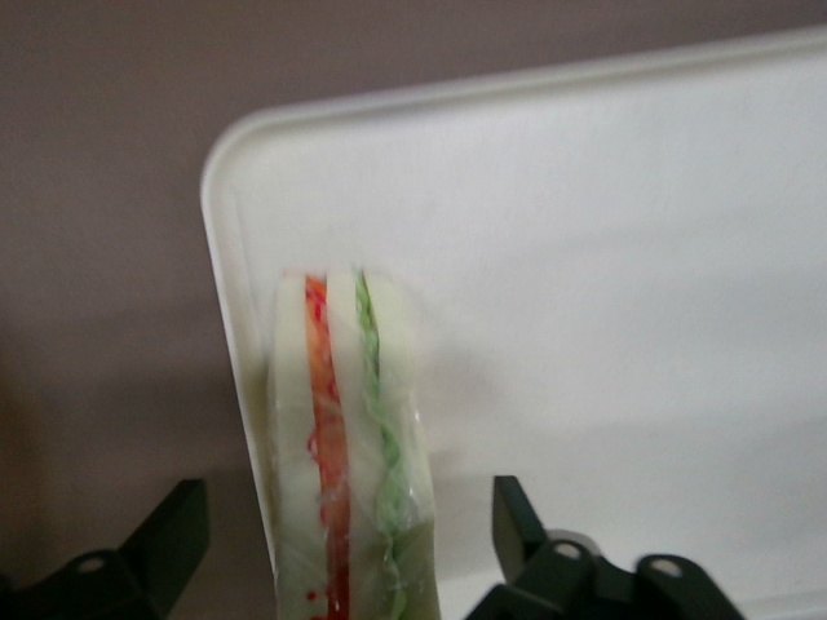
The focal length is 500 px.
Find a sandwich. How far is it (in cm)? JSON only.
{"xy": [354, 491], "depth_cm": 16.4}
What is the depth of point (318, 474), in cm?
16.8
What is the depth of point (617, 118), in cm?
21.0
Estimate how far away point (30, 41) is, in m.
0.20
